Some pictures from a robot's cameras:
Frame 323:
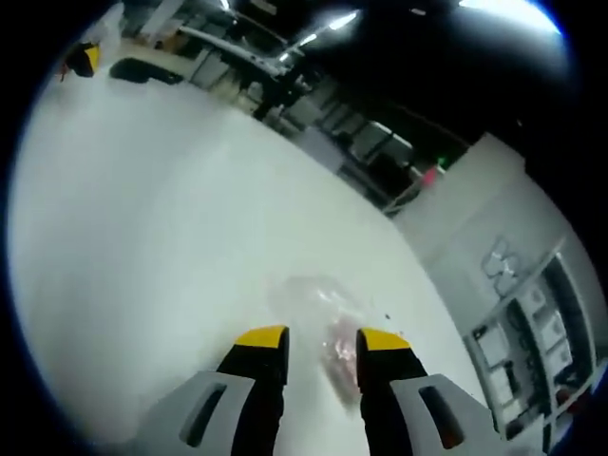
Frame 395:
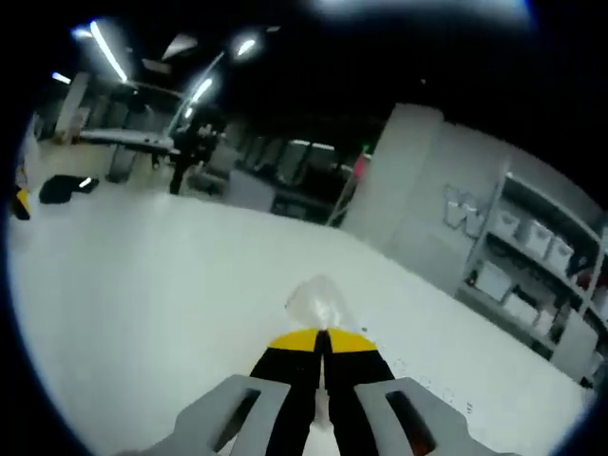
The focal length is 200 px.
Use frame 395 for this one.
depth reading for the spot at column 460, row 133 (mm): 2171
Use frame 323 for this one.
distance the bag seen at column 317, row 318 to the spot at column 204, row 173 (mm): 176
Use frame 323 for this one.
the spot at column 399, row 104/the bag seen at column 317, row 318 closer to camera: bag seen at column 317, row 318
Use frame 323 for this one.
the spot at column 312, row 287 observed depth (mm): 186
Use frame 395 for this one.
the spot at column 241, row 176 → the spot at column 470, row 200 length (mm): 3116
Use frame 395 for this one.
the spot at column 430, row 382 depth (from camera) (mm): 184
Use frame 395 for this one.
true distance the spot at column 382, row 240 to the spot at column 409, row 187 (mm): 840
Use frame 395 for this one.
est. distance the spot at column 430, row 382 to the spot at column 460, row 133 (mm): 3280
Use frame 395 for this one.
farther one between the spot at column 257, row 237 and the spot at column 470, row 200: spot at column 470, row 200
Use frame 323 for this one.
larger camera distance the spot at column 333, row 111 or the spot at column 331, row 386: spot at column 333, row 111
